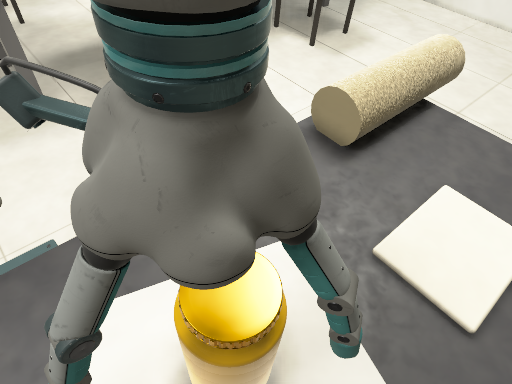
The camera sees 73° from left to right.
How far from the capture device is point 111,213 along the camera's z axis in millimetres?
128

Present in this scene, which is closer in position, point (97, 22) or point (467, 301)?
point (97, 22)

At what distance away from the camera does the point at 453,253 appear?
20.31 inches

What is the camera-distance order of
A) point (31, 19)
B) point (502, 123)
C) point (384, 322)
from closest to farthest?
point (384, 322), point (502, 123), point (31, 19)

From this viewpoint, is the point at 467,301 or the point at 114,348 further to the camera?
the point at 467,301

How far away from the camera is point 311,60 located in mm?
2500

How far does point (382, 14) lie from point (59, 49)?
2.702 m

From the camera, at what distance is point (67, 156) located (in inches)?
66.52

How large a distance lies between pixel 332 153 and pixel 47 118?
0.556 metres

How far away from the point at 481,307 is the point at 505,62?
9.723 feet

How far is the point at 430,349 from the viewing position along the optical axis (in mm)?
431

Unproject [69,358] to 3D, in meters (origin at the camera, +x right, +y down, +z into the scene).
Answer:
(-0.094, 0.084, 0.176)

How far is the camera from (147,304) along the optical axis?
445 millimetres

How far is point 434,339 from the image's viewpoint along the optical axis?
1.443ft

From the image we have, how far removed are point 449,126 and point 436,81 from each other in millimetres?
102

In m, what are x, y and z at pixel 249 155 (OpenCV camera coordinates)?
(-0.002, -0.014, 0.131)

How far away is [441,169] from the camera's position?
659mm

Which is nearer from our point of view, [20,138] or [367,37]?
[20,138]

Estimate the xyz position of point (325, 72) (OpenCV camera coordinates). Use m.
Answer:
(0.478, -0.822, 2.395)

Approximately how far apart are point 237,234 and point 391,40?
3.149 m

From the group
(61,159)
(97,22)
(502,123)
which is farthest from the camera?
(502,123)

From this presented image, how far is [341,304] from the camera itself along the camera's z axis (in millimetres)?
198

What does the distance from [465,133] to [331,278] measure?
2.322 feet
